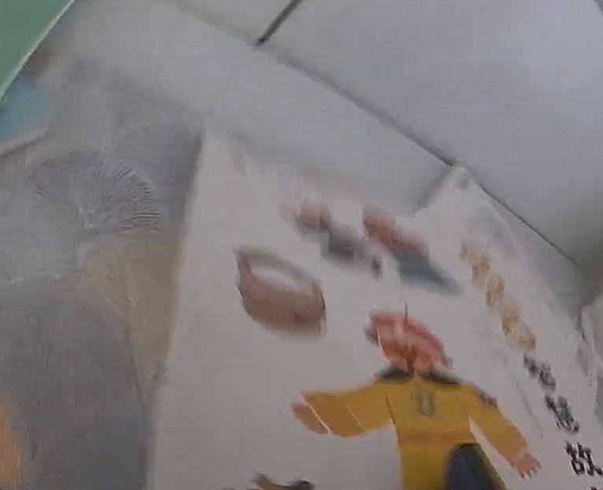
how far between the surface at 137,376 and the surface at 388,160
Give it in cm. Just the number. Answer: 20.8
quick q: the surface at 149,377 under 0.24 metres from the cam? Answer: yes
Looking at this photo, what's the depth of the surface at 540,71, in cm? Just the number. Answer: 28.2
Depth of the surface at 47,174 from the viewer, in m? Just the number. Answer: 0.198
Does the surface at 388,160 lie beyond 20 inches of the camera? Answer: no
